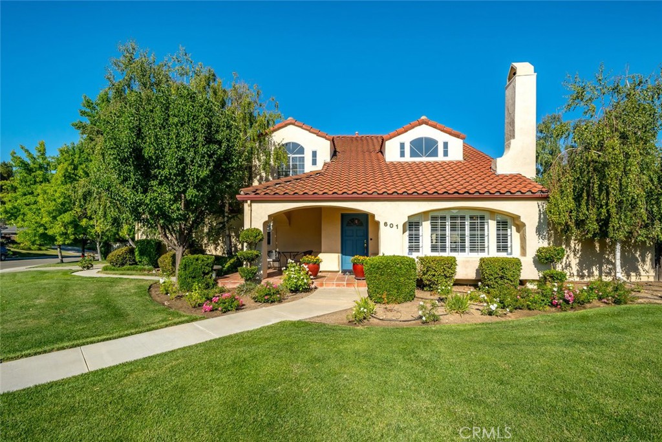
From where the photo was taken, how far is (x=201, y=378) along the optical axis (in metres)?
4.45

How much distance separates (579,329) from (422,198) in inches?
238

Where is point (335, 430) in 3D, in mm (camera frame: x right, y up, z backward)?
(45, -2221, -3307)

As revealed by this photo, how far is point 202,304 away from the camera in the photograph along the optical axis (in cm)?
894

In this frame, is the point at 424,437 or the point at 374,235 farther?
the point at 374,235

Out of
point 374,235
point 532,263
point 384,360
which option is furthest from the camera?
point 374,235

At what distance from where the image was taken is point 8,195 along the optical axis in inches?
1003

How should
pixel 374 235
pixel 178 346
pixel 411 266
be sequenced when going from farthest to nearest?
pixel 374 235 → pixel 411 266 → pixel 178 346

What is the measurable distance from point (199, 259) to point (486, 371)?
29.6 feet

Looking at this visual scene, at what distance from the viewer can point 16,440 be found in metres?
3.24

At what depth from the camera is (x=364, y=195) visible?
37.4ft

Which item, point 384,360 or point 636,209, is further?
point 636,209

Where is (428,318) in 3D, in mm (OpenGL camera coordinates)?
(2295, -2272, -7285)

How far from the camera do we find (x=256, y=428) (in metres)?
3.35

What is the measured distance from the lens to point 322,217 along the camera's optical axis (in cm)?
1407

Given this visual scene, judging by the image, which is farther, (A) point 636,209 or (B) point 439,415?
(A) point 636,209

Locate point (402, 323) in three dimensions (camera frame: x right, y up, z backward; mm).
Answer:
(1660, -2389, -7227)

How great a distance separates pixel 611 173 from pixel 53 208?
31384 mm

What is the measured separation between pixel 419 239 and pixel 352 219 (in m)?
3.36

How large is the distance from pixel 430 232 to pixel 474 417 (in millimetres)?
9032

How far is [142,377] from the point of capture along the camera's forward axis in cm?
457

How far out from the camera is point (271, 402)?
12.5ft

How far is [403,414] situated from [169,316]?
22.2ft
